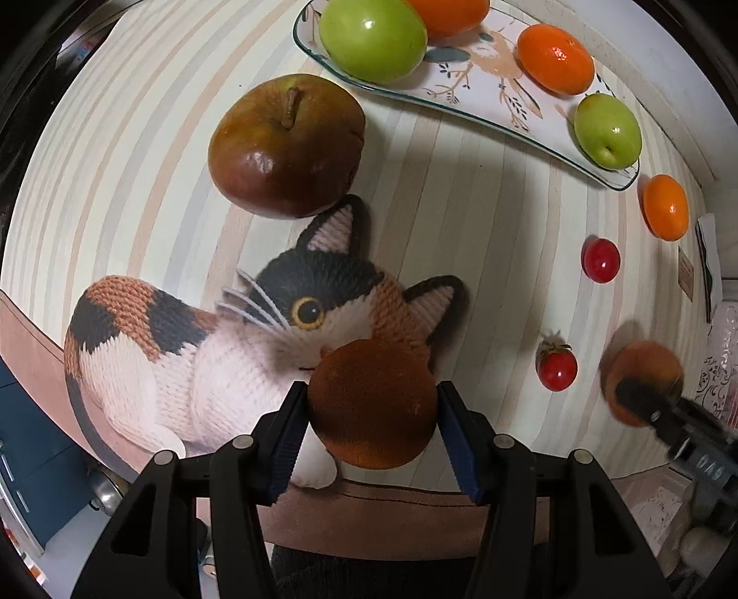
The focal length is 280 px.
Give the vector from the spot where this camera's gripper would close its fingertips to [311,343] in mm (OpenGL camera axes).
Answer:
(-29, 20, -8)

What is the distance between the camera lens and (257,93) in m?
0.076

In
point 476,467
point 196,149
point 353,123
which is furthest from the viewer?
point 196,149

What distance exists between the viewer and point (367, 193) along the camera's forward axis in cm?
13.7

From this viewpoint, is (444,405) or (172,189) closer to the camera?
(444,405)

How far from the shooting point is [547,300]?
5.93 inches

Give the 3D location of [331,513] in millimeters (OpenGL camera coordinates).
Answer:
(-24, -126, -144)

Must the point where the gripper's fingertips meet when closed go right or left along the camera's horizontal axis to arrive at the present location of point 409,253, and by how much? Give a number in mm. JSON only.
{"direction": "right", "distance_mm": 20}

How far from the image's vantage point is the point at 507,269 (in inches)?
5.78

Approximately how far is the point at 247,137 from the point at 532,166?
0.168 m

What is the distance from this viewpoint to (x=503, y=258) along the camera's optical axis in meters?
0.146

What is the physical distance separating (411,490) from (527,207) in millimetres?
188

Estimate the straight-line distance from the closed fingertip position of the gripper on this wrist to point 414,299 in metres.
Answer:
0.048

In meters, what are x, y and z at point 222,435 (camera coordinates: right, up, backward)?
(-0.085, -0.070, -0.135)

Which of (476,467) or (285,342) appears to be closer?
(476,467)

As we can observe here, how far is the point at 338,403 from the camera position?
0.094 metres

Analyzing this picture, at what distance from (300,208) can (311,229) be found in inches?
1.43

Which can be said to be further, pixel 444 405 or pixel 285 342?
pixel 285 342

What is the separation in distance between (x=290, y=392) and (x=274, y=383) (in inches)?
1.53

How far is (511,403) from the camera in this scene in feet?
0.497

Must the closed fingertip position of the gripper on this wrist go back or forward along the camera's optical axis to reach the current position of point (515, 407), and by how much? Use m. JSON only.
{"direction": "forward", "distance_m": 0.021}

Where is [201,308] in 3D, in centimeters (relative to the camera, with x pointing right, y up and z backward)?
(-9.0, 0.2, -13.2)

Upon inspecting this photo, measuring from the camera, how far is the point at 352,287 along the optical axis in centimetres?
13.9

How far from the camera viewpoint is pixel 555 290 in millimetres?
151

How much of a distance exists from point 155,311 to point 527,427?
0.787 feet

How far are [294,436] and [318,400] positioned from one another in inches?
0.63

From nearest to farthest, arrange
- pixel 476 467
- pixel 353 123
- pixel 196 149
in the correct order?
1. pixel 476 467
2. pixel 353 123
3. pixel 196 149
